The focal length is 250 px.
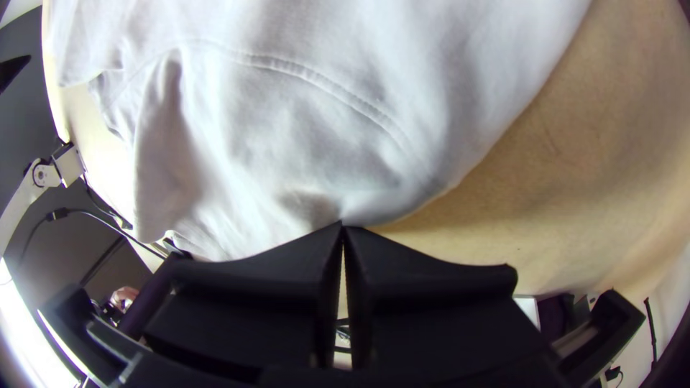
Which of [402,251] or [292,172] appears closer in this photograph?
[402,251]

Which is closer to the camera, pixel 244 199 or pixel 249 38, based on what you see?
pixel 249 38

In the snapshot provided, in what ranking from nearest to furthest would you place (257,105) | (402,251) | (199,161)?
(402,251)
(257,105)
(199,161)

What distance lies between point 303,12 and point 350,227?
81 millimetres

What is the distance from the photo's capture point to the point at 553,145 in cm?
6.6

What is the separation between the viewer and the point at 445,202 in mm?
92

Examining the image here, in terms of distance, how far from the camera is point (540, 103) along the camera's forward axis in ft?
0.201

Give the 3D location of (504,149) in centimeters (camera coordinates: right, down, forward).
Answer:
(5.7, -0.5, 7.4)

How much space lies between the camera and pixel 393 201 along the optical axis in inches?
3.50

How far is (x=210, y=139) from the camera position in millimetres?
102

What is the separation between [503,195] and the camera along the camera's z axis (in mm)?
83

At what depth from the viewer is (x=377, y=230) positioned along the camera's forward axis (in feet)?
0.350

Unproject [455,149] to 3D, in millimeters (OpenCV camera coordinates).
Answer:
(36, -5, 73)

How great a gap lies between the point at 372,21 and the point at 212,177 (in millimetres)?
107

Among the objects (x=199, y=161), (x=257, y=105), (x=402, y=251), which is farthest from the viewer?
(x=199, y=161)

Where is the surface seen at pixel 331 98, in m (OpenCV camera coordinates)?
(-0.004, -0.021, 0.079)

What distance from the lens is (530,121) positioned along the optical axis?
65 millimetres

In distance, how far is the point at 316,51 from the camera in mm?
73

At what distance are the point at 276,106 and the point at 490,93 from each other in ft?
0.233

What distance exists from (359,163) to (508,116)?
0.054 metres
